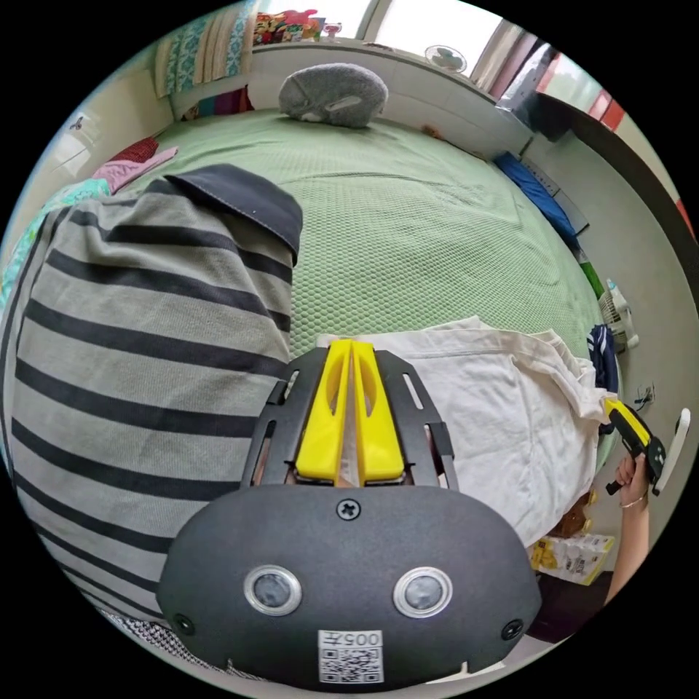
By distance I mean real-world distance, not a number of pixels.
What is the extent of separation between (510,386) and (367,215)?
36.3 centimetres

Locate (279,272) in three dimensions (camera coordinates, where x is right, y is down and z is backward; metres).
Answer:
(-0.060, -0.065, -0.153)

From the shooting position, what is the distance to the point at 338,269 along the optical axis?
0.842 ft

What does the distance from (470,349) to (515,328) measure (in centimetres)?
13.4

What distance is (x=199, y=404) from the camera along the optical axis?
9.8 cm

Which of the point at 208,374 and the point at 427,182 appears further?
the point at 427,182

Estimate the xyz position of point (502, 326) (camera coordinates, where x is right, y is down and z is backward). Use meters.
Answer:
(0.251, -0.045, -0.290)

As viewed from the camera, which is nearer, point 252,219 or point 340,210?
point 252,219

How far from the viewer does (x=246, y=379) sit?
12.0 centimetres

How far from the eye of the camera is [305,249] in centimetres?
25.8

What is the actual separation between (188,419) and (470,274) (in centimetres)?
42.2

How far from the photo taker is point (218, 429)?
102 mm

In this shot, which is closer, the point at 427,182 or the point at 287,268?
the point at 287,268

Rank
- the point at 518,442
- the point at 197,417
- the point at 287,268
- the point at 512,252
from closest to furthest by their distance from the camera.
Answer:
the point at 197,417, the point at 287,268, the point at 518,442, the point at 512,252

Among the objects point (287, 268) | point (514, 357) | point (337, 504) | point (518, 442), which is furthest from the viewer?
point (514, 357)

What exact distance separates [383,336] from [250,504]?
218mm

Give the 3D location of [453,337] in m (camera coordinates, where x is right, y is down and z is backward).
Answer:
(0.138, -0.022, -0.263)

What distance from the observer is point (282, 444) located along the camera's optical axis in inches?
2.66

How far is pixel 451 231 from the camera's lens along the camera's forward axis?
0.341m

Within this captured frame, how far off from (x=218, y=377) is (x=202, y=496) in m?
0.075

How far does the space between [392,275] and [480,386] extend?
0.199 meters

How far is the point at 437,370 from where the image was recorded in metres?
0.243

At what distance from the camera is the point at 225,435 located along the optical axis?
0.103 meters
